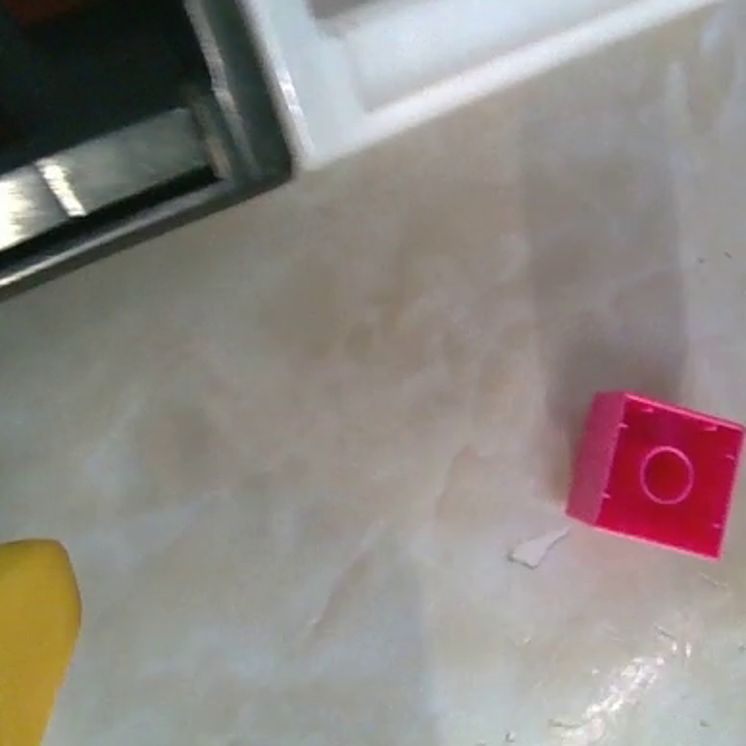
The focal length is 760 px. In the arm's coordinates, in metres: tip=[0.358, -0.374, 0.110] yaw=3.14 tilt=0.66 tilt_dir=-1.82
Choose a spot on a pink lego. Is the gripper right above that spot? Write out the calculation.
Pink lego: pixel (656, 466)
Going straight down, the gripper lands at: (375, 520)
Gap right in the image: about 0.062 m
Gap up in the image: about 0.013 m
Image right, in the arm's axes = (cos(yaw), sin(yaw)) = (cos(3.14), sin(3.14)) = (-1.000, 0.002)
Image up, in the arm's axes = (-sin(yaw), cos(yaw)) = (-0.002, -1.000)
Move = gap right * image right + gap up * image up = 0.062 * (-1.000, 0.002) + 0.013 * (-0.002, -1.000) = (-0.062, -0.013) m
Goal = tip + move = (0.358, -0.374) + (-0.062, -0.013) = (0.296, -0.387) m
Distance to move = sqrt((-0.062)^2 + (-0.013)^2) = 0.063 m
Lined up (within 0.02 m)? 0.063 >= 0.02, so no
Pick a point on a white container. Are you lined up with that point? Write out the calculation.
White container: pixel (387, 24)
Going straight down, the gripper lands at: (375, 520)
Gap right in the image: about -0.005 m
Gap up in the image: about 0.101 m
Image right, in the arm's axes = (cos(yaw), sin(yaw)) = (cos(3.14), sin(3.14)) = (-1.000, 0.002)
Image up, in the arm's axes = (-sin(yaw), cos(yaw)) = (-0.002, -1.000)
Move = gap right * image right + gap up * image up = -0.005 * (-1.000, 0.002) + 0.101 * (-0.002, -1.000) = (0.005, -0.101) m
Goal = tip + move = (0.358, -0.374) + (0.005, -0.101) = (0.363, -0.475) m
Distance to move = sqrt(0.005^2 + (-0.101)^2) = 0.101 m
Lined up (within 0.02 m)? 0.101 >= 0.02, so no
